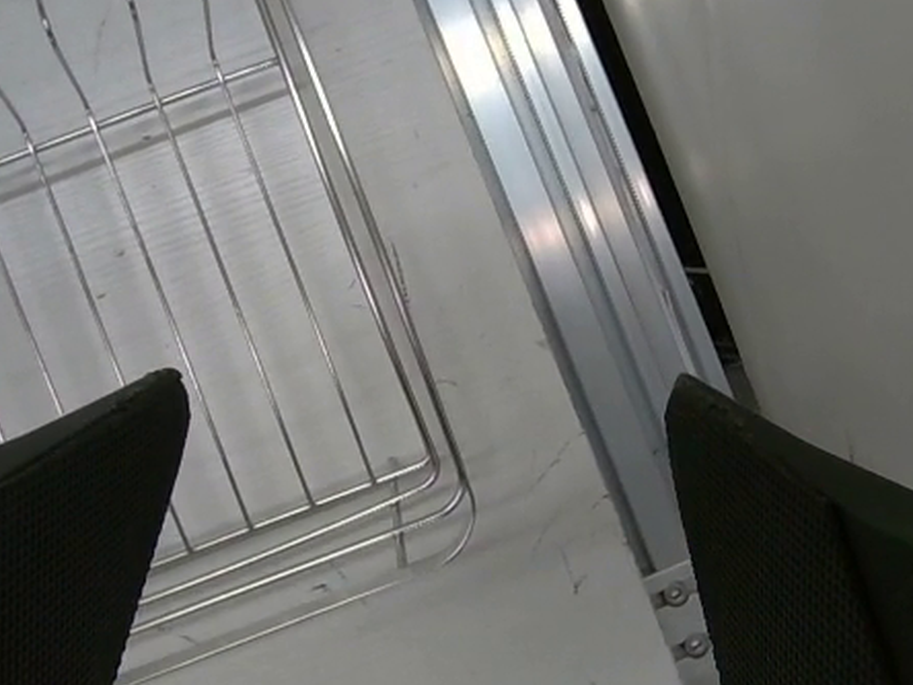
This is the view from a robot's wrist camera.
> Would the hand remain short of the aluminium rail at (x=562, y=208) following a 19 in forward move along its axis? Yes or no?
No
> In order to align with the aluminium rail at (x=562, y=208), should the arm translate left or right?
right
